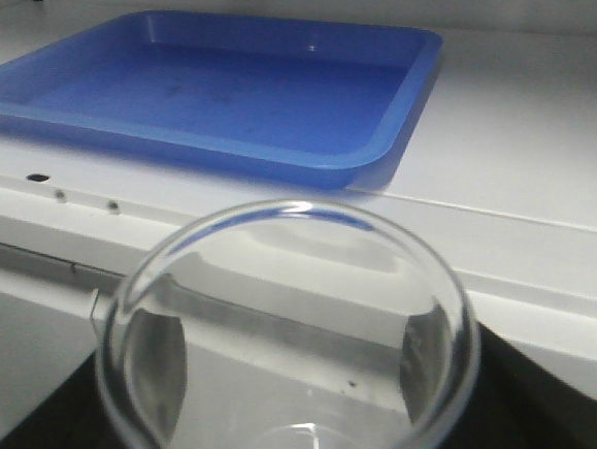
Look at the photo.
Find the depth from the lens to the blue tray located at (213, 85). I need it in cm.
46.0 cm
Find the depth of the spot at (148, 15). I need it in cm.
54.9 cm
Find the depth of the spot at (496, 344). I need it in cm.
9.3 cm
